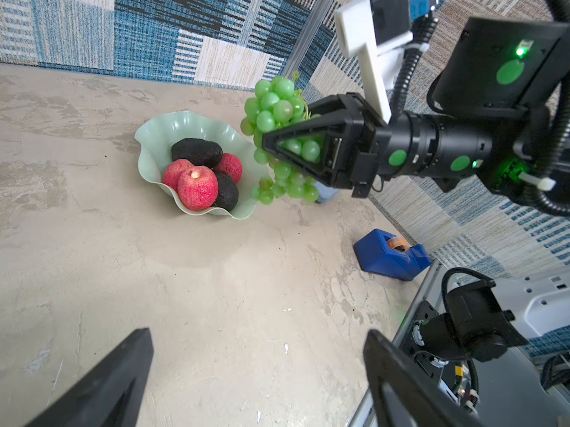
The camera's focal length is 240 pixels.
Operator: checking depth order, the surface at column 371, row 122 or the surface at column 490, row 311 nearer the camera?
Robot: surface at column 371, row 122
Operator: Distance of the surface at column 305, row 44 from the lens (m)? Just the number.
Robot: 0.811
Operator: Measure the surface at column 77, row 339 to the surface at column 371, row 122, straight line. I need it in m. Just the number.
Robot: 0.335
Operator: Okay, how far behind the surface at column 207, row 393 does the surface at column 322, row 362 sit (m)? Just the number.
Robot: 0.095
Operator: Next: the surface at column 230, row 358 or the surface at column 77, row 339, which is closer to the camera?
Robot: surface at column 77, row 339
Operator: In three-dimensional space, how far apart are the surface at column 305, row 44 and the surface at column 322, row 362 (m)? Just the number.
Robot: 0.866
